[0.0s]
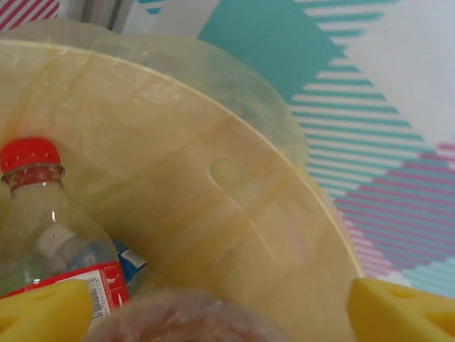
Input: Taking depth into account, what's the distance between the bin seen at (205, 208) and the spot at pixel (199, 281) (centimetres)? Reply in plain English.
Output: Measured in 3D, the distance from the bin seen at (205, 208) to the spot at pixel (199, 281) is 7.4 centimeters.
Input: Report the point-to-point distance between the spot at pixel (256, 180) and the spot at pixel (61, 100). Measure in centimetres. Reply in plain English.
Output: The distance from the spot at pixel (256, 180) to the spot at pixel (61, 100) is 11.9 centimeters.
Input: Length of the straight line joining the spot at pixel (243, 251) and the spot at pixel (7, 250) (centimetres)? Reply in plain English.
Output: The real-world distance between the spot at pixel (243, 251) and the spot at pixel (7, 250) is approximately 14.8 centimeters.
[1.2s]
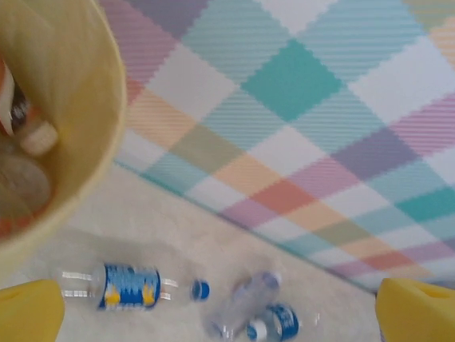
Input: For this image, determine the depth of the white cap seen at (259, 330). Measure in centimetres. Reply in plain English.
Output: The distance from the camera to the white cap seen at (259, 330) is 51.5 centimeters.
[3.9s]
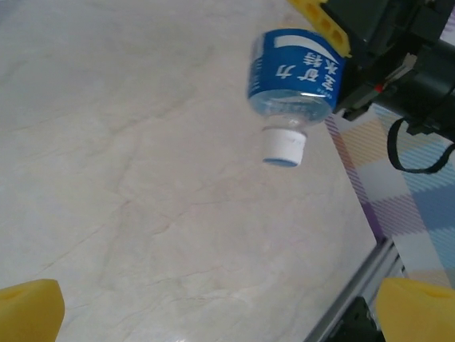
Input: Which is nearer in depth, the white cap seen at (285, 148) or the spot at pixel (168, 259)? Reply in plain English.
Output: Looking at the white cap seen at (285, 148) and the spot at pixel (168, 259), the camera sits closer to the white cap seen at (285, 148).
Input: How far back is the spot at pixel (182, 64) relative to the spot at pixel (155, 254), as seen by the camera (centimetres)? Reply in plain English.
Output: In this image, the spot at pixel (182, 64) is behind the spot at pixel (155, 254) by roughly 11.0 centimeters.
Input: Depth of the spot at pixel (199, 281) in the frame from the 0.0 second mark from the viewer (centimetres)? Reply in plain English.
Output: The spot at pixel (199, 281) in the frame from the 0.0 second mark sits 26.0 centimeters from the camera.
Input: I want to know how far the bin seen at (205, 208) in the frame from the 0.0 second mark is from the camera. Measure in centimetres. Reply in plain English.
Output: Seen from the camera, the bin seen at (205, 208) in the frame from the 0.0 second mark lies at a depth of 22.8 centimeters.
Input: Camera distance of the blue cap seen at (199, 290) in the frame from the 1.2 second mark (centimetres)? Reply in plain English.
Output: The z-distance from the camera to the blue cap seen at (199, 290) in the frame from the 1.2 second mark is 47.6 centimeters.
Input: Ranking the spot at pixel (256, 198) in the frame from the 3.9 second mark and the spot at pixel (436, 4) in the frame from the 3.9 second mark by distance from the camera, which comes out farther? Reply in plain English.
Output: In terms of distance to the camera, between the spot at pixel (256, 198) in the frame from the 3.9 second mark and the spot at pixel (436, 4) in the frame from the 3.9 second mark the larger belongs to the spot at pixel (256, 198) in the frame from the 3.9 second mark.
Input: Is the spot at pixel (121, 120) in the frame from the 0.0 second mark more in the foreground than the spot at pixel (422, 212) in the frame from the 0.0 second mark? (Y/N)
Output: Y
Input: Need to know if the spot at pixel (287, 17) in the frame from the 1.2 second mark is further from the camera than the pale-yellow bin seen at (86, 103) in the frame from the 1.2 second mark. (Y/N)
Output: Y
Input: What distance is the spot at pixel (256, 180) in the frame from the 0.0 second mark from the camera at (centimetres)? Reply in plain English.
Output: In camera coordinates, the spot at pixel (256, 180) in the frame from the 0.0 second mark has a depth of 19.8 centimeters.
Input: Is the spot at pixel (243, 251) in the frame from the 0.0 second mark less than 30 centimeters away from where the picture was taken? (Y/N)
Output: Y
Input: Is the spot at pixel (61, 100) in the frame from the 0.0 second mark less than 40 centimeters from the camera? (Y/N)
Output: Y
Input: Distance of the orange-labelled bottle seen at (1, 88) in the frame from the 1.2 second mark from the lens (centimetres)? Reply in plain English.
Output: The scene depth at the orange-labelled bottle seen at (1, 88) in the frame from the 1.2 second mark is 24.4 centimeters.
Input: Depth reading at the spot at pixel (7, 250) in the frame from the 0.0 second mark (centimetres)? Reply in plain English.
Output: The distance from the camera to the spot at pixel (7, 250) in the frame from the 0.0 second mark is 14.4 centimeters.
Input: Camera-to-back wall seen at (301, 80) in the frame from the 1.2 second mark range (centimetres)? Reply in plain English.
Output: From the lens, the back wall seen at (301, 80) in the frame from the 1.2 second mark is about 36.7 centimeters away.
